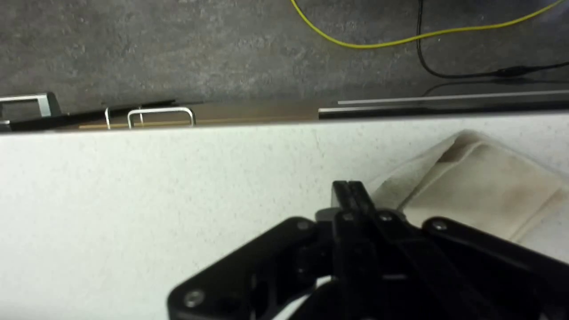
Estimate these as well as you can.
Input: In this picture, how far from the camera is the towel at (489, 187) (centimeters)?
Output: 29 centimeters
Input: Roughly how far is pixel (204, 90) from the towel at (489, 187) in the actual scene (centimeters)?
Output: 118 centimeters
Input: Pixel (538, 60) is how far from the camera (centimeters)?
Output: 102 centimeters
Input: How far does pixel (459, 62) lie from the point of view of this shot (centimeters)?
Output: 106 centimeters
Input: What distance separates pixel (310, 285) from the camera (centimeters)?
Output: 12 centimeters
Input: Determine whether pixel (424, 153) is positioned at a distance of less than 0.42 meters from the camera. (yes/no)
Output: Yes
